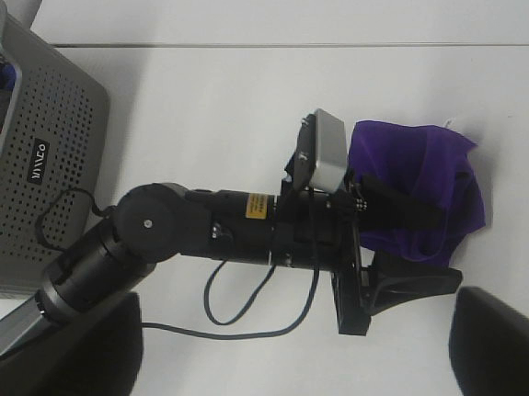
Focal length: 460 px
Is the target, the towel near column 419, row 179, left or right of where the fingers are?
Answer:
right
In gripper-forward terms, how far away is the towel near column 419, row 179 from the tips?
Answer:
35.3 centimetres
